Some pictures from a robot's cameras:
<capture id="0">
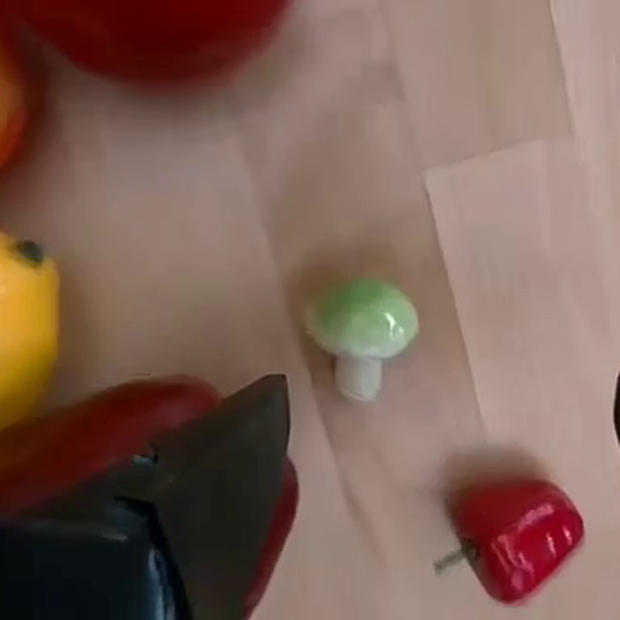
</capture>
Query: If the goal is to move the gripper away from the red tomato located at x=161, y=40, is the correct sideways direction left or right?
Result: Right
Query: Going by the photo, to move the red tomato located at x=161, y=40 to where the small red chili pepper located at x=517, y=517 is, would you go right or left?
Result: Right
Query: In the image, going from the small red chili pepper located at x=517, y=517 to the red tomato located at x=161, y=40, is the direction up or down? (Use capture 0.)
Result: Up
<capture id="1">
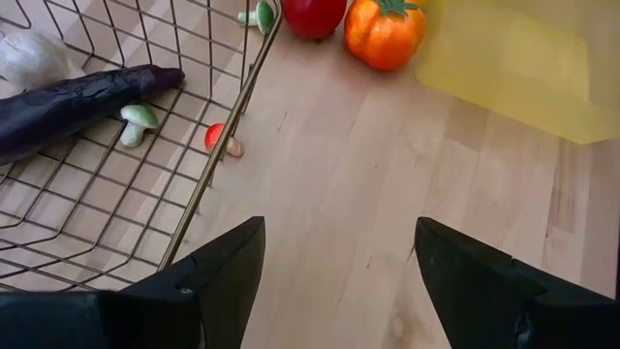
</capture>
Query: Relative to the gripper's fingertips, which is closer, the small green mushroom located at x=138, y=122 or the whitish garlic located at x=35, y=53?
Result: The small green mushroom
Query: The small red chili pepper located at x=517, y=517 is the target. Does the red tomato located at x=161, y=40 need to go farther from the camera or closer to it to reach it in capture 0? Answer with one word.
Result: Farther
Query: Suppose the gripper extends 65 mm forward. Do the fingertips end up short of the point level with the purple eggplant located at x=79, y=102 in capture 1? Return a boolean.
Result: True
